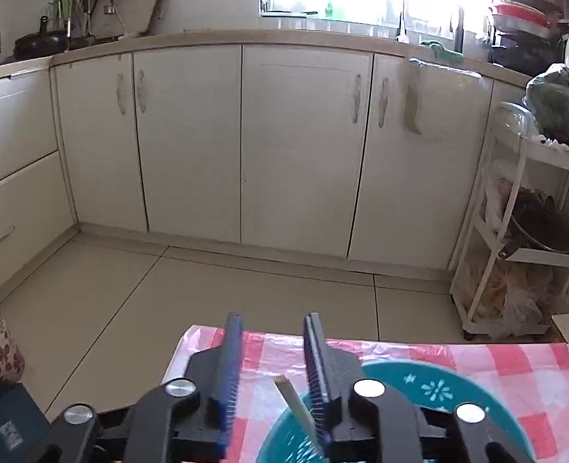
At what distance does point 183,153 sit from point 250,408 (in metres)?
0.916

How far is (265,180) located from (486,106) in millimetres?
720

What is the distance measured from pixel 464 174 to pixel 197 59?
871mm

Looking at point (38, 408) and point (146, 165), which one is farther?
point (146, 165)

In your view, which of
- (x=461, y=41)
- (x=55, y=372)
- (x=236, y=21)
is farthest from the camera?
(x=236, y=21)

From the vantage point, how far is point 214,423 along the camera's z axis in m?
0.072

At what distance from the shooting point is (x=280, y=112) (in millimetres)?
938

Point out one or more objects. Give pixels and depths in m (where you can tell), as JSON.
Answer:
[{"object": "pink checked tablecloth", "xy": [563, 408]}, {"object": "white shelf cart", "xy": [547, 257], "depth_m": 0.728}, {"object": "pale chopstick", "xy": [296, 403]}]

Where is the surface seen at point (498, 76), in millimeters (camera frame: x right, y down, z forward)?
(620, -447, 760)

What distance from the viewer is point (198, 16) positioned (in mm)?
1262

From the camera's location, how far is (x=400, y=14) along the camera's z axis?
114.6 cm

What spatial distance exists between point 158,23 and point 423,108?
4.089 ft

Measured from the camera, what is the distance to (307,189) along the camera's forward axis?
1043 mm

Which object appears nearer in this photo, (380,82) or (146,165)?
(380,82)

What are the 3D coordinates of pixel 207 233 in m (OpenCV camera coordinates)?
(-0.274, 0.006, 1.187)

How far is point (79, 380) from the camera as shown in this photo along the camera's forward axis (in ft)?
2.316

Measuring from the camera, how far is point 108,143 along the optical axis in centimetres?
105.4

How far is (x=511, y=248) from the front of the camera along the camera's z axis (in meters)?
0.713
